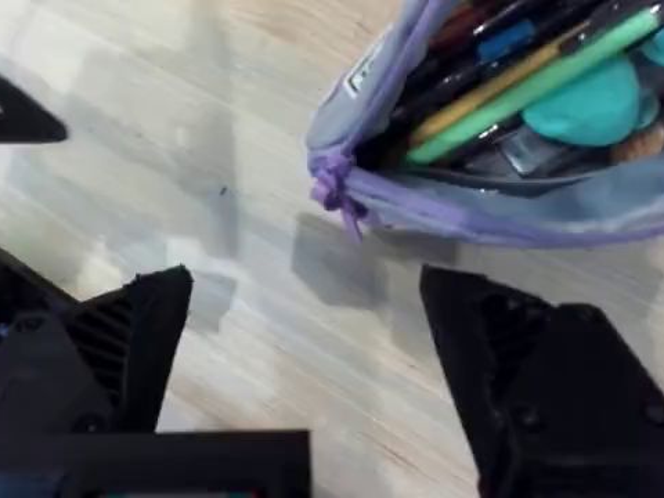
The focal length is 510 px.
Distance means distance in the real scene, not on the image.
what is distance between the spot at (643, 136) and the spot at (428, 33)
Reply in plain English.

~10.5 centimeters

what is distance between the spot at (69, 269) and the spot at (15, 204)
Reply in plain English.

~6.8 centimeters

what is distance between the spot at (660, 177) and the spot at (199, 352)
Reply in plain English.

~29.1 centimeters

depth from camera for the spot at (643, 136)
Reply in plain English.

Depth: 21.3 centimeters.

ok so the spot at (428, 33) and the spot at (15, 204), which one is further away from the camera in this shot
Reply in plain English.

That would be the spot at (15, 204).

